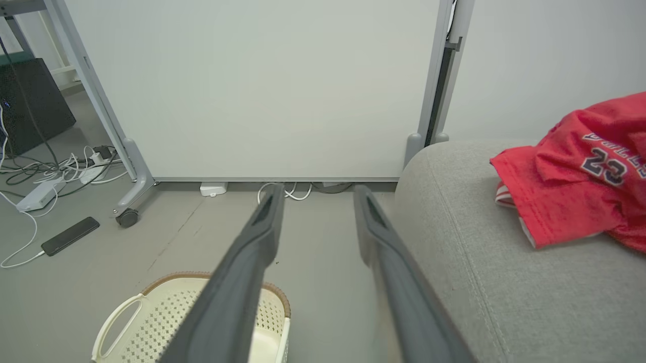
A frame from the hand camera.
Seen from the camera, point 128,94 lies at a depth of 73 centimetres.
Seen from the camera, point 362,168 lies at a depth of 82 centimetres.
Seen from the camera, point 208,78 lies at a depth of 69 centimetres.
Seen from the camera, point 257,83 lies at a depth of 69 centimetres.
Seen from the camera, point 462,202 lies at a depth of 33 centimetres.
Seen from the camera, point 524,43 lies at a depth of 57 centimetres.
